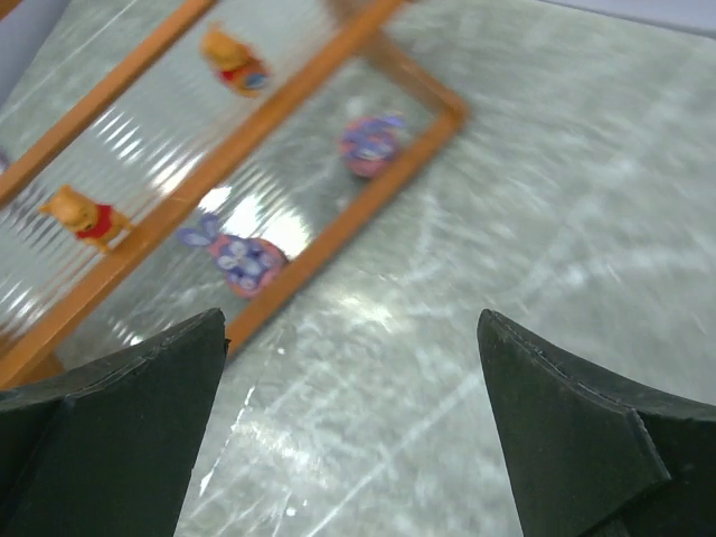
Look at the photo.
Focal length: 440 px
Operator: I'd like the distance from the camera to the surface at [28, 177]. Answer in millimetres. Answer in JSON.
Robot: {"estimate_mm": 338}
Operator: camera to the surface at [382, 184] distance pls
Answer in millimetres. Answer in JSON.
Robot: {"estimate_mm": 424}
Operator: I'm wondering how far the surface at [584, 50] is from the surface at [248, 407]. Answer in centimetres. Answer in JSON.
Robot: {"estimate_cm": 49.2}
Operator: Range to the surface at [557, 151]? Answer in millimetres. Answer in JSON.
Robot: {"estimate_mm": 426}
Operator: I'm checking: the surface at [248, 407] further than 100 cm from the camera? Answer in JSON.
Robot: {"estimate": false}
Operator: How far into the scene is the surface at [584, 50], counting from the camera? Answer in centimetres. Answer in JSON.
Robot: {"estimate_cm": 44.8}
